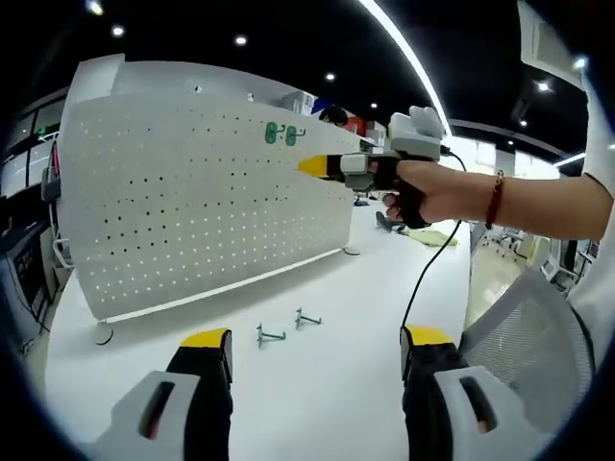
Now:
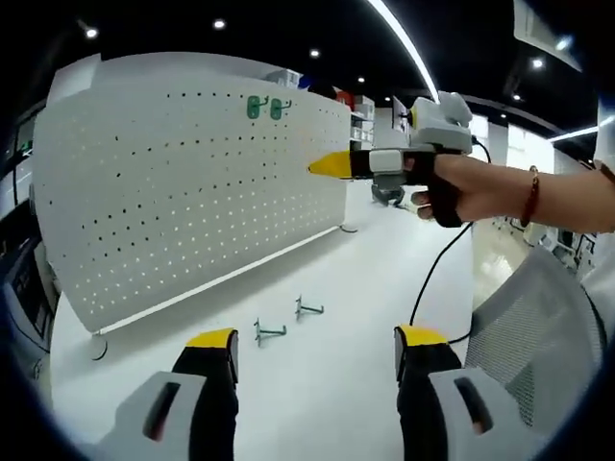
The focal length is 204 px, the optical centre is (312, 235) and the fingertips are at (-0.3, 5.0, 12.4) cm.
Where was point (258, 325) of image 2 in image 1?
[261, 329]
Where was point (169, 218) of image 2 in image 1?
[183, 226]
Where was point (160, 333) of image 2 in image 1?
[168, 328]
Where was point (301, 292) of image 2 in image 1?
[301, 304]
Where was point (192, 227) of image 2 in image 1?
[206, 236]
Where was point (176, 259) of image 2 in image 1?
[188, 264]
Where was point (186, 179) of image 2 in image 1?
[202, 192]
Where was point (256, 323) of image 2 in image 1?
[258, 327]
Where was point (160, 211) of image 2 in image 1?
[175, 219]
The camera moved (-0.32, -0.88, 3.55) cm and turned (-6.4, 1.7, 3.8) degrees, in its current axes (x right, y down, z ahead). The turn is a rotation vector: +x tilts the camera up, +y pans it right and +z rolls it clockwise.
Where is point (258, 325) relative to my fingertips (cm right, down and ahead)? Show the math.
Match in image 1: (261, 329)
Lens distortion: too large to triangulate
Depth by eye ≈ 25.1 cm
Right of the camera ≈ -7.4 cm
Down from the camera ≈ 12.4 cm
Offset = (right, down, depth) - fingertips = (-7.4, 12.4, 25.1) - (-0.3, 5.0, 12.4) = (-7.1, 7.4, 12.7) cm
Would closing now pinch that exact spot? no
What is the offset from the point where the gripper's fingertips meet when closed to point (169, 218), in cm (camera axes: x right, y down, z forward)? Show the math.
Match in image 1: (183, 226)
Lens distortion: too large to triangulate
Depth by eye ≈ 25.1 cm
Right of the camera ≈ -21.6 cm
Down from the camera ≈ -2.5 cm
Offset = (right, down, depth) - fingertips = (-21.6, -2.5, 25.1) - (-0.3, 5.0, 12.4) = (-21.3, -7.5, 12.7) cm
Would closing now pinch that exact spot? no
